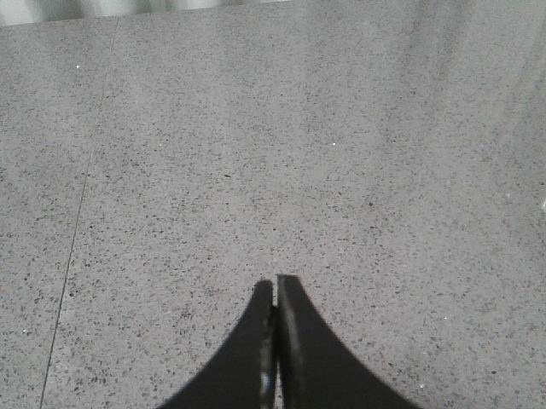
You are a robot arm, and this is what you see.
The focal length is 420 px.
[request] From the camera, how far is pixel (337, 215)?
[reply] 13.4 inches.
[request] Report the depth value at pixel (162, 231).
[reply] 13.1 inches.
[request] Find which of pixel (427, 302) and pixel (436, 165) lies farther from the camera.
[reply] Pixel (436, 165).
[request] What's the depth to pixel (114, 349)?
[reply] 10.5 inches.
[request] What distance separates pixel (426, 339) from the camera?
[reply] 10.6 inches.
